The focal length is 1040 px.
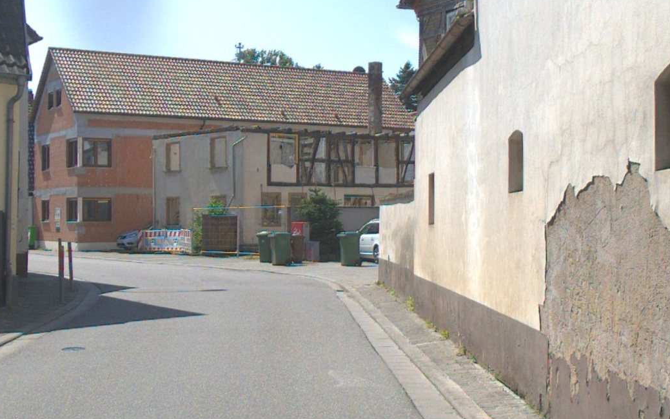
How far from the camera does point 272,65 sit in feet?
211

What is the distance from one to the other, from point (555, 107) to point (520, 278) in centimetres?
179

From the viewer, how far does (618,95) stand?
6.10m

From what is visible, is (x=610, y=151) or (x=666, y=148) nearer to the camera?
(x=666, y=148)

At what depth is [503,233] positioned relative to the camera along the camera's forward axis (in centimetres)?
957

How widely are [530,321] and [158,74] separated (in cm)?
5259

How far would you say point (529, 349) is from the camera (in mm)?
8533

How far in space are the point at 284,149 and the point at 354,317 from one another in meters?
35.2

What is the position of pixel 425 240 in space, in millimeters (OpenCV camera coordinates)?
(1354, 451, 15675)

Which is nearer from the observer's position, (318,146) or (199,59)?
(318,146)

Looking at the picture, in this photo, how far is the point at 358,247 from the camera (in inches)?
1367

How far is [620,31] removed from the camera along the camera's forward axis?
5.99m

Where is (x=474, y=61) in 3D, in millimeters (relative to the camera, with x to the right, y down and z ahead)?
(1467, -1488, 11036)

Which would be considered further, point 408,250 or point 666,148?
point 408,250

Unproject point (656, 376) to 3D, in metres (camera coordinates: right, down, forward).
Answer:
(1.67, 0.83, 5.47)

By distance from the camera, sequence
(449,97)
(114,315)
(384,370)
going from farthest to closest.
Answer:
(114,315) → (449,97) → (384,370)

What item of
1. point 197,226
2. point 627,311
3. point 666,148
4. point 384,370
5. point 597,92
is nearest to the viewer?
point 666,148

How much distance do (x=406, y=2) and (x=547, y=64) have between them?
17845mm

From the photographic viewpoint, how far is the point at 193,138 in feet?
160

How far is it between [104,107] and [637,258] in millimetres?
50917

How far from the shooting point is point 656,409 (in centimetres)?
551

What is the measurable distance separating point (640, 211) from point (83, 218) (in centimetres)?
5061

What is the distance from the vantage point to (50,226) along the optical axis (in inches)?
2286
